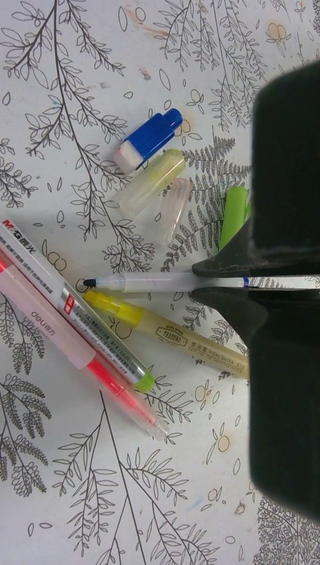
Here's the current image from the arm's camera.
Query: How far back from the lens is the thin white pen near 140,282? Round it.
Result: 13 cm.
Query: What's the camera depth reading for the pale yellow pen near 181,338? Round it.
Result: 14 cm.
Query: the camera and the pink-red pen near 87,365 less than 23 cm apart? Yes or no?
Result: Yes.
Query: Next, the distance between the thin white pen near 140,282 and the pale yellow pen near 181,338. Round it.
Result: 3 cm.
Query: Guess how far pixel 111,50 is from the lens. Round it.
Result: 13 cm.
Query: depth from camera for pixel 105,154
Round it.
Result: 13 cm.
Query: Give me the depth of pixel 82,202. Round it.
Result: 13 cm.
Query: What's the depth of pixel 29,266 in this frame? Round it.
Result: 11 cm.
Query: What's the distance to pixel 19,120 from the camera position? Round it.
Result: 12 cm.
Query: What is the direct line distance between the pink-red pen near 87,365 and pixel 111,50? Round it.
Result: 15 cm.
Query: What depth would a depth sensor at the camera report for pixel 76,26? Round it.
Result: 13 cm.
